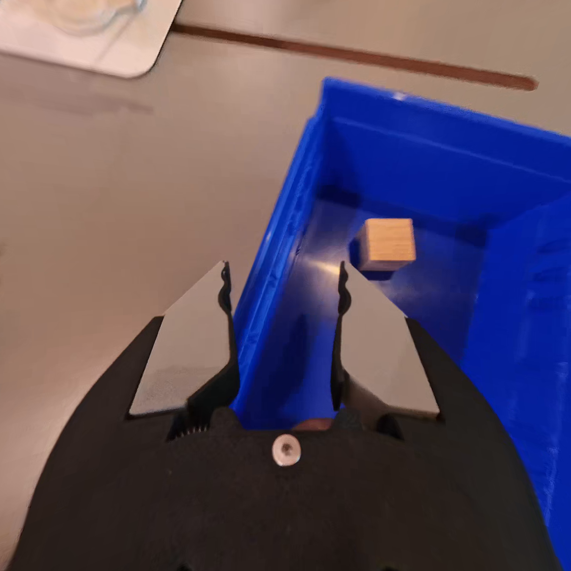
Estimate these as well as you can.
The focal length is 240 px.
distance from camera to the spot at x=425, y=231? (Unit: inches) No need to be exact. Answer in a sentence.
I'd estimate 10 in.
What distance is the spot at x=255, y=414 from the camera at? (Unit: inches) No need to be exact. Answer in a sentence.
The camera is 9 in from the spot at x=255, y=414.
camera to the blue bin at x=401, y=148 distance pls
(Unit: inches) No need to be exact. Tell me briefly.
8 in.
